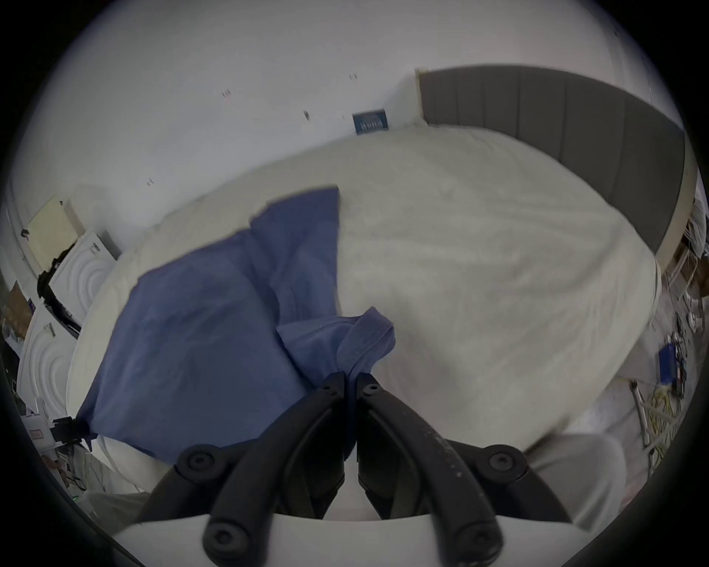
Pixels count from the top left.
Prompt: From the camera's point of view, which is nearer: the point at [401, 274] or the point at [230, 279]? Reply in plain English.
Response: The point at [401, 274] is closer to the camera.

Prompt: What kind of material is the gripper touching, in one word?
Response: Fabric

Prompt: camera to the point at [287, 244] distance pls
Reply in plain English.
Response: About 0.282 meters.

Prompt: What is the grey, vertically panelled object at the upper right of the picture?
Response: It is a padded headboard.

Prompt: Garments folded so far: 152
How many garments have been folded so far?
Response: 152 garments

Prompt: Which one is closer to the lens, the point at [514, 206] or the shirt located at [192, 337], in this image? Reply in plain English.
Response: The shirt located at [192, 337] is closest.

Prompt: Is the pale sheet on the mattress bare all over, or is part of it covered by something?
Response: Part of the sheet is covered by something lying on it.

